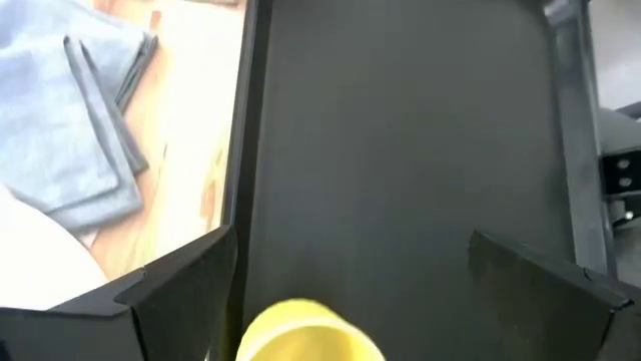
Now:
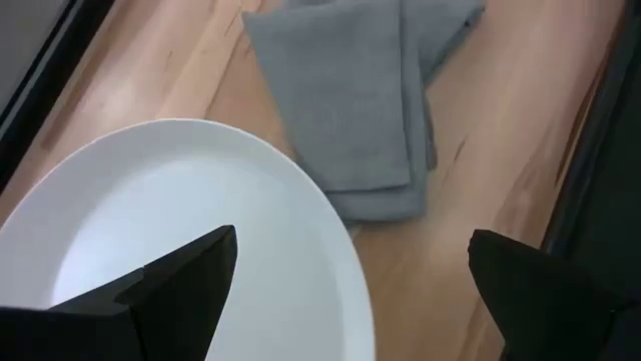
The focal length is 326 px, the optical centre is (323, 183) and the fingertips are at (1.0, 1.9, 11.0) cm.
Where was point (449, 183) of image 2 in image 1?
[162, 175]
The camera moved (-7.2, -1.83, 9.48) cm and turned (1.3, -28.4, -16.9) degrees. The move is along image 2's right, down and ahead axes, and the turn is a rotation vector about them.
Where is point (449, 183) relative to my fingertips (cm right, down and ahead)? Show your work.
Same point in image 1: (162, 175)
Lens distortion: small
Without the rotation = (162, 175) rotated by (-1.3, 28.4, 16.9) degrees = (340, 164)
Parallax in x = 340 - 449 = -109 px
Pixels from centre = 340 - 323 = 17 px
Depth = (focal length * move right - pixels from centre * move ahead) / parallax = (326 * (-7.2) - 17 * 9.48) / (-109) = (-2347.2 - 161.16) / (-109) = -2508.36 / (-109) = 23.0 cm
Right of the camera = (x - centre x) * depth / focal length = (449 - 323) * 23.0 / 326 = 8.9 cm
Down from the camera = (y - centre y) * depth / focal length = (183 - 183) * 23.0 / 326 = 0.0 cm
Offset = (right, down, depth) - fingertips = (8.9, 0.0, 23.0) - (1.0, 1.9, 11.0) = (7.9, -1.9, 12.0) cm
Between the fingers? no
